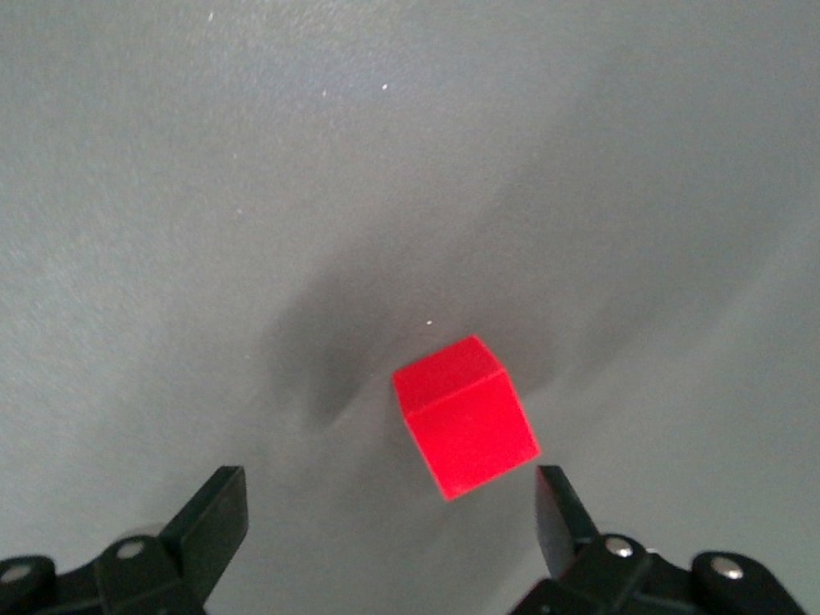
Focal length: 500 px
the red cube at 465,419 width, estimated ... 34 millimetres
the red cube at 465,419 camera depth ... 155 millimetres
